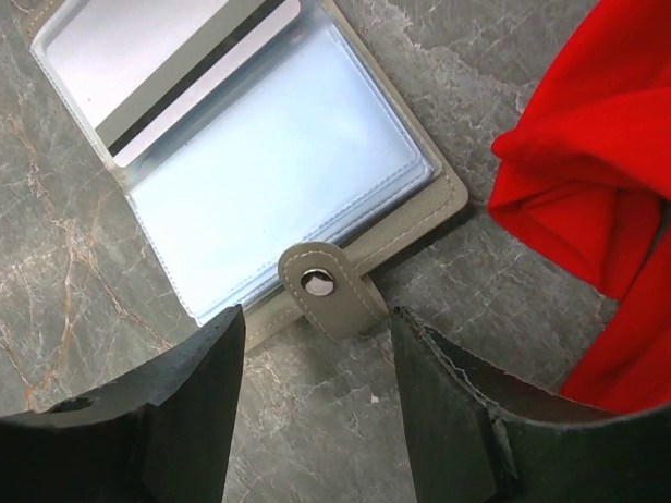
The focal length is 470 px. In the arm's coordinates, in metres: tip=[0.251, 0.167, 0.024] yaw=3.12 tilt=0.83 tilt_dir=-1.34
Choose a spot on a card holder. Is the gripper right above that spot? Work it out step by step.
Card holder: at (296, 162)
Where the gripper would land: (317, 315)
Error right in the picture ~ -0.008 m
Error up in the picture ~ 0.049 m
Picture right, in the arm's axes = (cos(yaw), sin(yaw)) = (cos(3.12), sin(3.12)) = (-1.000, 0.022)
Picture up, in the arm's axes = (-sin(yaw), cos(yaw)) = (-0.022, -1.000)
Move = error right * picture right + error up * picture up = -0.008 * (-1.000, 0.022) + 0.049 * (-0.022, -1.000) = (0.007, -0.049) m
New position = tip + move = (0.251, 0.167) + (0.007, -0.049) = (0.258, 0.118) m
Length of the move = sqrt(0.007**2 + (-0.049)**2) = 0.049 m
Lined up (within 0.02 m)? 0.049 >= 0.02, so no
